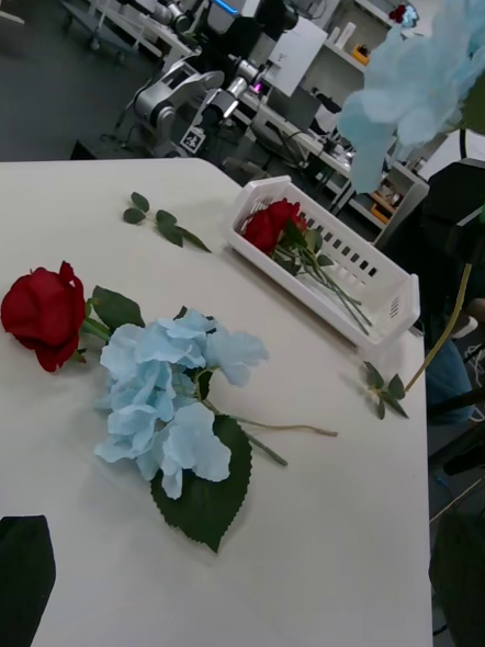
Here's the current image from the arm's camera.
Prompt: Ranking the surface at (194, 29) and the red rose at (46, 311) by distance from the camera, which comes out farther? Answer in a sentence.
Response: From the camera's viewpoint, the farther of the surface at (194, 29) and the red rose at (46, 311) is the surface at (194, 29).

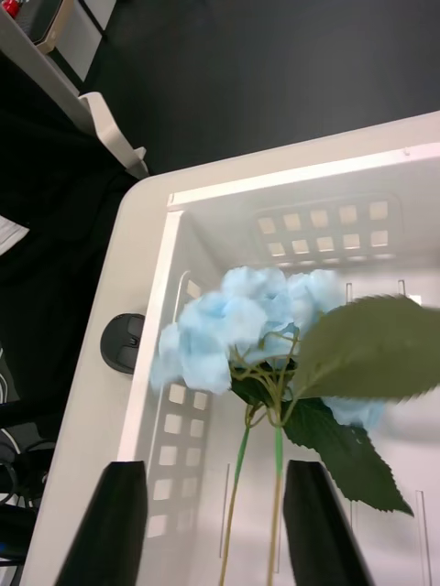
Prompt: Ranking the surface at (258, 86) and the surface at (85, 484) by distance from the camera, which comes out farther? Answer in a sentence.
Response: From the camera's viewpoint, the farther of the surface at (258, 86) and the surface at (85, 484) is the surface at (258, 86).

